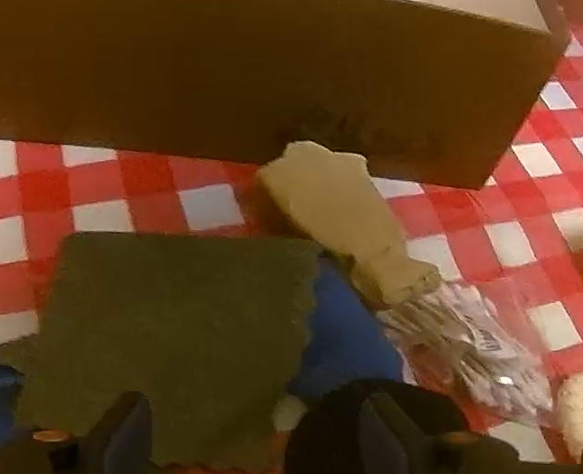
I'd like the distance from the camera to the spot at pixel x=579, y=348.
approx. 34.5cm
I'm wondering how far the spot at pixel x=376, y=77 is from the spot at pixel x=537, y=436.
approx. 19.3cm
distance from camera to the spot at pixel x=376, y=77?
approx. 32.1cm
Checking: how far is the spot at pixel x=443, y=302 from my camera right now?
approx. 31.7cm
